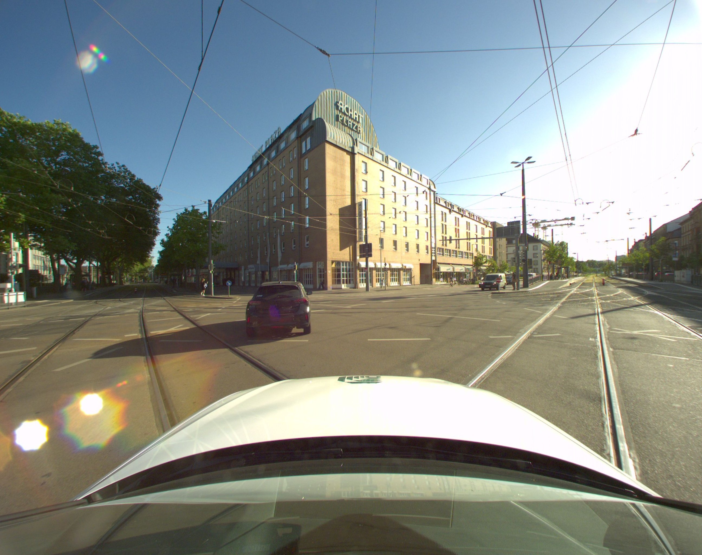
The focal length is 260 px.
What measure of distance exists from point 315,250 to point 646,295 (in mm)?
31004

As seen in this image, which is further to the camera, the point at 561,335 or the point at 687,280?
the point at 687,280

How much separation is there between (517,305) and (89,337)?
16320mm

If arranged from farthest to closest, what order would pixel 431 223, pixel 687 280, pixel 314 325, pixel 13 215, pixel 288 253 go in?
pixel 431 223, pixel 288 253, pixel 687 280, pixel 13 215, pixel 314 325

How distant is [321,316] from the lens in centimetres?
1047

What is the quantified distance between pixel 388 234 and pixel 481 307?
1290 inches

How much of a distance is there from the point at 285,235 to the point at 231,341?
3840 cm

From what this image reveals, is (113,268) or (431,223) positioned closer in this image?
(431,223)

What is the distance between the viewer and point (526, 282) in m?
29.6

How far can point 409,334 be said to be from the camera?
6.96 meters

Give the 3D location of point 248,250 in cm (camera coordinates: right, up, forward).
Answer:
(-2333, 552, 5707)

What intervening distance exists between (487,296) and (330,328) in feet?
45.3

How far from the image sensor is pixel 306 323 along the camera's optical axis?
660 cm

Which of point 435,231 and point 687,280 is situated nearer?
point 687,280

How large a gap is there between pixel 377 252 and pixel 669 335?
118ft

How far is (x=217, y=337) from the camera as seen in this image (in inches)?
288

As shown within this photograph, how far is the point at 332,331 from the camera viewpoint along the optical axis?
7489 mm

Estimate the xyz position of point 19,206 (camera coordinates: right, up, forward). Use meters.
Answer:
(-29.35, 5.95, 22.92)

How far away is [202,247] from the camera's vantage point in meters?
30.7

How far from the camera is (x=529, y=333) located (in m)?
6.68

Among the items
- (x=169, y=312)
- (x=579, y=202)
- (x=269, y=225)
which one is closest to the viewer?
(x=169, y=312)

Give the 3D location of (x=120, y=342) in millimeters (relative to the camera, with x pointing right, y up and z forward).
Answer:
(-6178, -1733, 6883)

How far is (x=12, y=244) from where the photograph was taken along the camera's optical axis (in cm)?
2060
